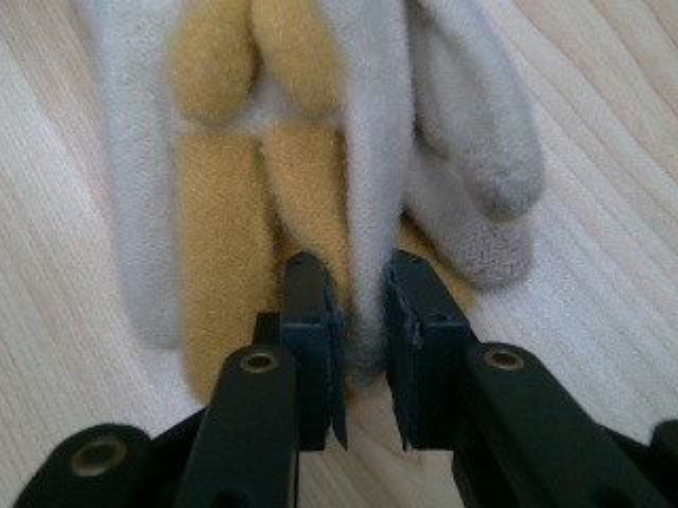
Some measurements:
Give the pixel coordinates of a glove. (227,212)
